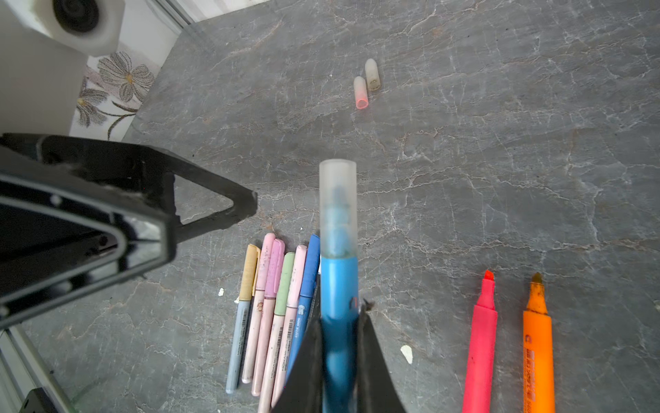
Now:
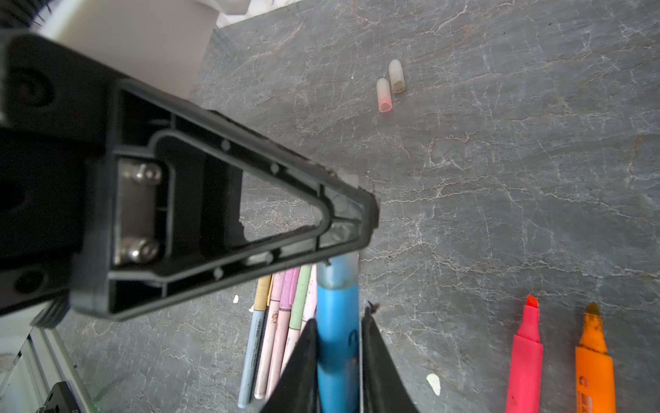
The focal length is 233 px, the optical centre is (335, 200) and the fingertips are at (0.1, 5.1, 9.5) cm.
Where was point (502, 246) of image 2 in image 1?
[465, 229]
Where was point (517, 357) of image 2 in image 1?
[477, 324]
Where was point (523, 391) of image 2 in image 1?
[481, 352]
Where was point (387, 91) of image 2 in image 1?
[363, 89]
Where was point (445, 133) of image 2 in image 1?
[416, 128]
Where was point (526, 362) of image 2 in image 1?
[484, 328]
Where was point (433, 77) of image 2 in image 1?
[406, 76]
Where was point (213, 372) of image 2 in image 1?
[200, 363]
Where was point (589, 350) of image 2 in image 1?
[533, 312]
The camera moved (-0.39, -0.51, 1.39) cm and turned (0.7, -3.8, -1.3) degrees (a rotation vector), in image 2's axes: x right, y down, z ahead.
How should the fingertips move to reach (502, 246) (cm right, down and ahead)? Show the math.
Same point in image 1: (465, 229)
Lens distortion: small
Without the rotation = (465, 229) rotated by (-0.7, 3.8, 1.3) degrees = (486, 236)
Parallax in x = 486 − 502 = -16 px
Pixels from centre = 486 − 335 = 151 px
Depth = (focal length × move right − pixels from centre × move ahead) ÷ parallax = (233 × (-0.39) − 151 × 1.39) ÷ (-16) = (-90.87 − 209.89) ÷ (-16) = -300.76 ÷ (-16) = 18.8 cm
Right of the camera ≈ 13.5 cm
Down from the camera ≈ 3.4 cm
Offset = (right, down, depth) − fingertips = (13.5, 3.4, 18.8) − (0.1, 5.1, 9.5) = (13.4, -1.7, 9.3) cm
Is that point where the fingertips would close? no
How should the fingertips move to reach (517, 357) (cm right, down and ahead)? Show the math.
Same point in image 1: (477, 324)
Lens distortion: small
Without the rotation = (477, 324) rotated by (-0.7, 3.8, 1.3) degrees = (497, 337)
Parallax in x = 497 − 517 = -20 px
Pixels from centre = 497 − 335 = 162 px
Depth = (focal length × move right − pixels from centre × move ahead) ÷ parallax = (233 × (-0.39) − 162 × 1.39) ÷ (-20) = (-90.87 − 225.18) ÷ (-20) = -316.05 ÷ (-20) = 15.8 cm
Right of the camera ≈ 12.4 cm
Down from the camera ≈ 9.9 cm
Offset = (right, down, depth) − fingertips = (12.4, 9.9, 15.8) − (0.1, 5.1, 9.5) = (12.3, 4.8, 6.3) cm
Is that point where the fingertips would close? no
